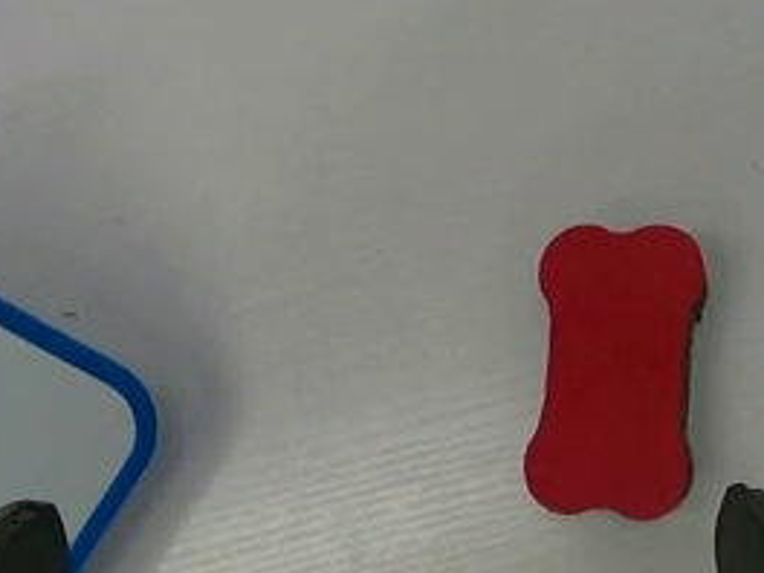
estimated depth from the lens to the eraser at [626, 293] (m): 0.28
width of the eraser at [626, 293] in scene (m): 0.03
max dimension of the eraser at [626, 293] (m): 0.07
